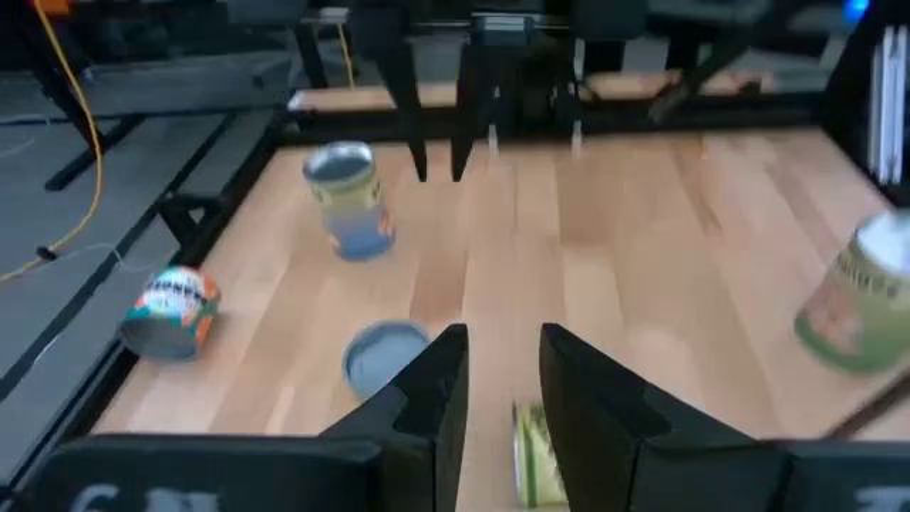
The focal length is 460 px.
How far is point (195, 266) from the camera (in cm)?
48.5
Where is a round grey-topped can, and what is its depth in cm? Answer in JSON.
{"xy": [387, 346], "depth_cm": 33.8}
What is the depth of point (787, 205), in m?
0.474
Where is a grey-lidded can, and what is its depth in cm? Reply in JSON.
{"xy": [855, 315], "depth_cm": 31.2}
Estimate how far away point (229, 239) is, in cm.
51.9
